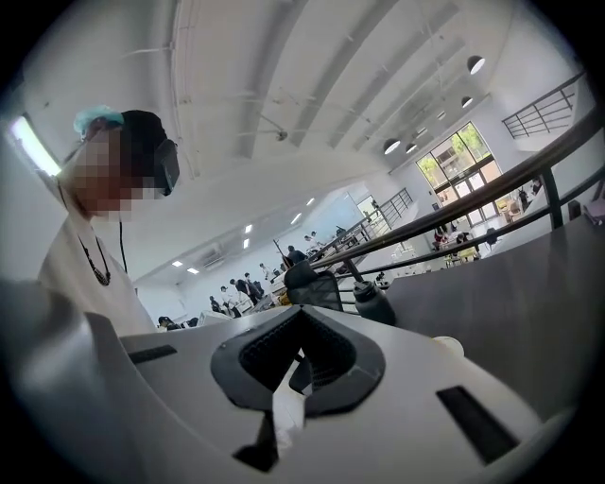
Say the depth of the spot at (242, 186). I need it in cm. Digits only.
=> 282.3
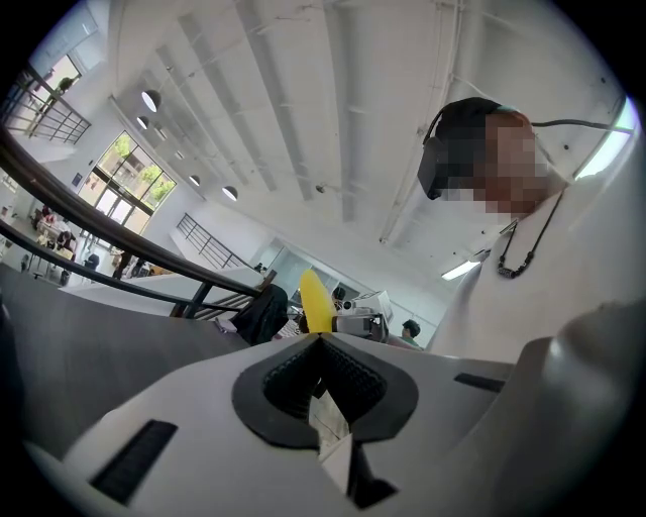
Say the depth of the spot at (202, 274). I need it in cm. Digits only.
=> 67.1
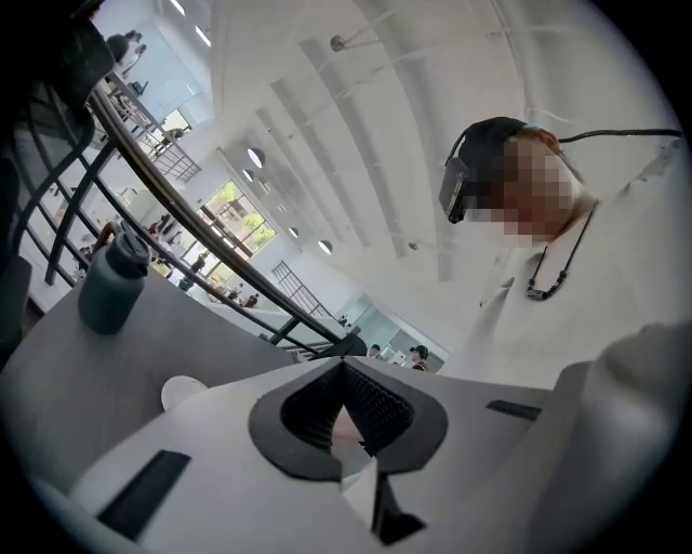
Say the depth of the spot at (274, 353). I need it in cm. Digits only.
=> 80.4
